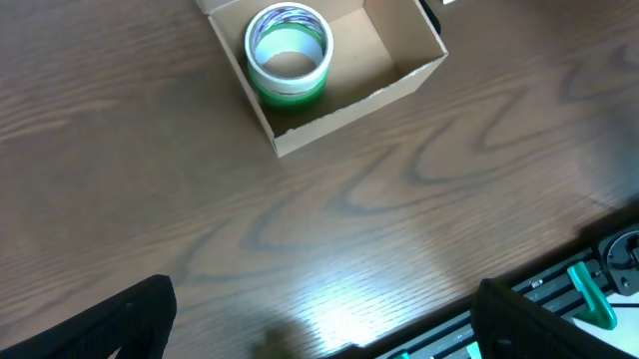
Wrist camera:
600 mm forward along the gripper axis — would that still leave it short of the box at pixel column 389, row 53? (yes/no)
No
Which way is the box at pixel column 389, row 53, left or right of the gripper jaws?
I'd say right.
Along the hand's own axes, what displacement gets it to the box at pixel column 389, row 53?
Go 8.6 cm right, 3.6 cm up and 37.1 cm forward.
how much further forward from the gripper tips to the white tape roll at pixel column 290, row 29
Around 32.5 cm forward.
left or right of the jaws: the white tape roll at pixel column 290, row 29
Going by the photo, left.
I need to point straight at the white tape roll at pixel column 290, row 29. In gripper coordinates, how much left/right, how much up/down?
You'd move 3.6 cm left and 6.5 cm up.
